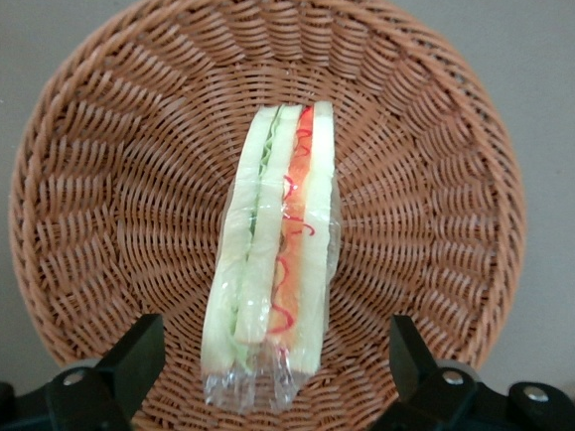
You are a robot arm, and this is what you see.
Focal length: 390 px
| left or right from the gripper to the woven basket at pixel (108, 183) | Left. |
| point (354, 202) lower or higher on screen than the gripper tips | Higher. |
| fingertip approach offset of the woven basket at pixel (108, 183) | 0.10 metres. |
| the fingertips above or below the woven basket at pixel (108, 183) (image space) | Below. |
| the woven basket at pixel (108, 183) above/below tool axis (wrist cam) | 0.05 metres up. |
